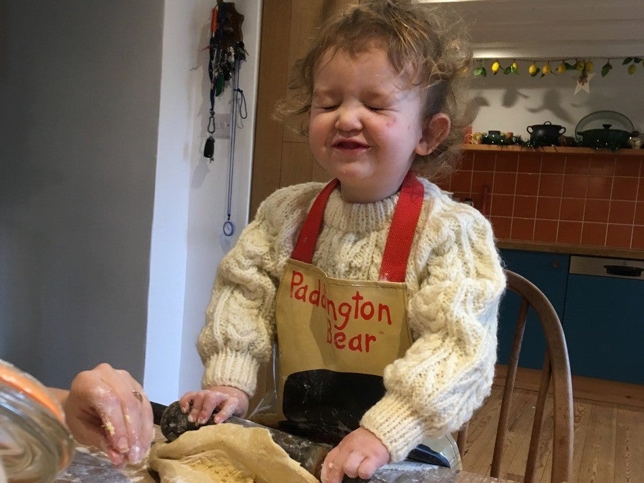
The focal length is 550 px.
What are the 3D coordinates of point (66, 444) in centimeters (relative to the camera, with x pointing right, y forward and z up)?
(-11, 24, -9)

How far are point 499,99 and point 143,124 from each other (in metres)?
2.72

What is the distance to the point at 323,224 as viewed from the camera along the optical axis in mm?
777

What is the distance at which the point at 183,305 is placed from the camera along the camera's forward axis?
1922 millimetres

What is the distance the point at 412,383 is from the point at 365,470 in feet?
0.32

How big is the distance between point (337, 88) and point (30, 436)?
0.54 m

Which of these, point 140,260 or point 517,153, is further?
point 517,153

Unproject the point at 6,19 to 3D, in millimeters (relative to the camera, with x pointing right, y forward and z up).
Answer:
(-1083, 1880, 763)

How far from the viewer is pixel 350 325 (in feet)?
2.27

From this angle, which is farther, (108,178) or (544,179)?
(544,179)

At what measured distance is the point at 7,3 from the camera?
6.10 feet

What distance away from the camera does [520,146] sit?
11.2 ft

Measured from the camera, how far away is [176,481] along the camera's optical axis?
0.50 meters

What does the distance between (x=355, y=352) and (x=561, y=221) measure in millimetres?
3278

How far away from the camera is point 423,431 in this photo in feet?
1.84

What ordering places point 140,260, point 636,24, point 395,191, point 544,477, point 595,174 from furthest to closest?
point 595,174
point 636,24
point 544,477
point 140,260
point 395,191

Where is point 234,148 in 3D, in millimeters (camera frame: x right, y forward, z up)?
(-297, 1855, 315)

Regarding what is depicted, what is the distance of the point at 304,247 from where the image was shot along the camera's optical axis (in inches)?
29.9

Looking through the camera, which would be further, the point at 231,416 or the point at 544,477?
the point at 544,477

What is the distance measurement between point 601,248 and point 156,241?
2405 mm

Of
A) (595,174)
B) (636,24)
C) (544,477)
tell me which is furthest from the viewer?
(595,174)

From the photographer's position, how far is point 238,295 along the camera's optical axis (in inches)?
30.2

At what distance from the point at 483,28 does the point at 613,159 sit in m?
1.20
